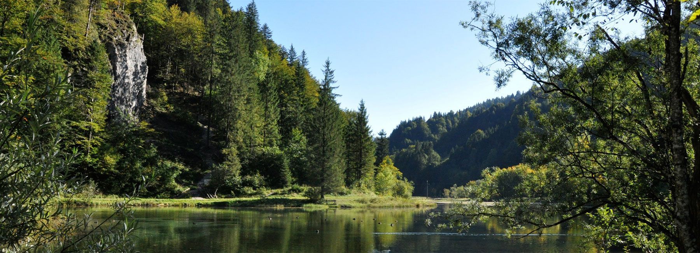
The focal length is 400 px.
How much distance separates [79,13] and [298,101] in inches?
1322

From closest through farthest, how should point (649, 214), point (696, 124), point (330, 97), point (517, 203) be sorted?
point (696, 124), point (649, 214), point (517, 203), point (330, 97)

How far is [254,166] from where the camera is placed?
1998 inches

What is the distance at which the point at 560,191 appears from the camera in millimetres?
8992

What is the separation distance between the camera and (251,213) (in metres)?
33.3

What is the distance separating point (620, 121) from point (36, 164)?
29.6 ft

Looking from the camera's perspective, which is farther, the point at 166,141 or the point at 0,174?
the point at 166,141

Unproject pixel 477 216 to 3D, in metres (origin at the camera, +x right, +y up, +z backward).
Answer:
(2.96, -2.08, -9.29)

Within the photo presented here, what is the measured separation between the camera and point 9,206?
2662 millimetres

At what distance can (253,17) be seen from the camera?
243 feet

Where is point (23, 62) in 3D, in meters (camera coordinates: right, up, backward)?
(-2.20, 0.43, -2.70)

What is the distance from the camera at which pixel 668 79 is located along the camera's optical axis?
22.0ft

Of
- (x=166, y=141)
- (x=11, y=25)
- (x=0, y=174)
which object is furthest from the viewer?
(x=166, y=141)

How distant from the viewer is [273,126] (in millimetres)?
57406

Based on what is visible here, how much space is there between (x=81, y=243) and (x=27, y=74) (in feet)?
4.70

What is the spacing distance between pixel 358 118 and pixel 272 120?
1445cm

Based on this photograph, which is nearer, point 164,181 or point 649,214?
point 649,214

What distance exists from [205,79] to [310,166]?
22107 mm

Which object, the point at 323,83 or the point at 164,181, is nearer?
the point at 164,181

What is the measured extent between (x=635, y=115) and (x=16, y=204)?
9085mm

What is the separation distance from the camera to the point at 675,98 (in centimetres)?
628

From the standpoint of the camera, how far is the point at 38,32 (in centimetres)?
293

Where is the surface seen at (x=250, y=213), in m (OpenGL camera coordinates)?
(-8.37, -7.29, -33.72)
